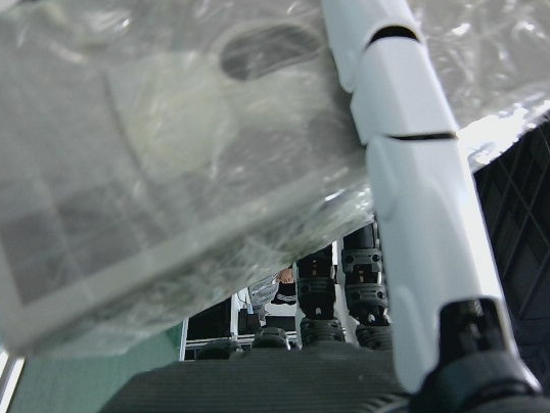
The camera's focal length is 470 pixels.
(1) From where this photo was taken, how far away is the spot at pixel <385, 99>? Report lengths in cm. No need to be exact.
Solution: 8 cm
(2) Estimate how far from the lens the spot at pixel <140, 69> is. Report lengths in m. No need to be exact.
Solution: 0.11 m
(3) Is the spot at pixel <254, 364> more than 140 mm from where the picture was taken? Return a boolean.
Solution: false
